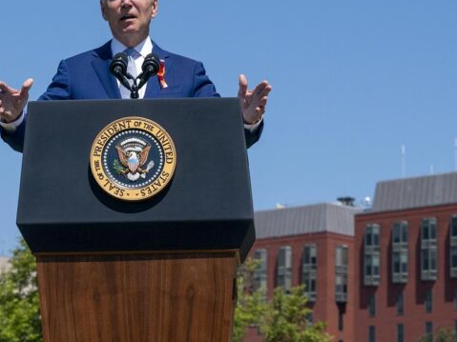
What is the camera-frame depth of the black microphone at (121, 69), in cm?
666.8
